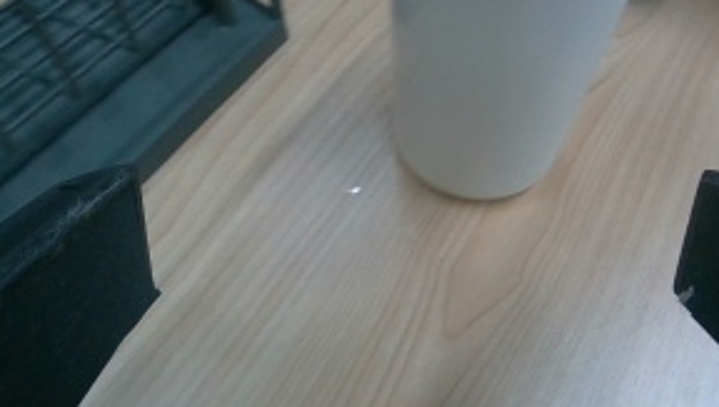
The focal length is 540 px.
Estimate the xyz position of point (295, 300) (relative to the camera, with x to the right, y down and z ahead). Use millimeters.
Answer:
(-22, 33, 189)

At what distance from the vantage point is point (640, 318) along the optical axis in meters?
0.181

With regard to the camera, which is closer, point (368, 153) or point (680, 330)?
point (680, 330)

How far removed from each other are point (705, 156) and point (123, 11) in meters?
0.244

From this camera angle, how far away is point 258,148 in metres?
0.226

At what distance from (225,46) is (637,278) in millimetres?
191

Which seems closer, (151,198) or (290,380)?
(290,380)

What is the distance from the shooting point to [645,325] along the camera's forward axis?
0.590 ft

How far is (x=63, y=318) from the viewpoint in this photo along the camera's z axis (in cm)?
6.7

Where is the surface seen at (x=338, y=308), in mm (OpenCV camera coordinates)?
(-7, 35, 187)

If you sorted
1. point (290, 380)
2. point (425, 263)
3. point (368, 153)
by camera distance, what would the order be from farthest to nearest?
1. point (368, 153)
2. point (425, 263)
3. point (290, 380)

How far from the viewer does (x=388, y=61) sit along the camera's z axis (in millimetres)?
253

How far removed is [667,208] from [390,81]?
4.91 inches

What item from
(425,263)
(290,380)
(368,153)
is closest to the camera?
(290,380)

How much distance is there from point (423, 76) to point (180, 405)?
12.6cm

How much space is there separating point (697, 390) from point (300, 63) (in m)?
0.200

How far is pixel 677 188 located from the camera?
20.8 cm

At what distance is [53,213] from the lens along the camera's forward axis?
0.229 feet

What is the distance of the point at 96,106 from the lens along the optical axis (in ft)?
0.711

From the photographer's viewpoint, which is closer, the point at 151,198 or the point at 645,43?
the point at 151,198

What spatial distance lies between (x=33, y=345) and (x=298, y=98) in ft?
0.622

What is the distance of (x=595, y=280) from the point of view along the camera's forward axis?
0.620 ft

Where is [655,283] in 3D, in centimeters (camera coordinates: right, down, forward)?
(10.2, 2.7, 18.8)
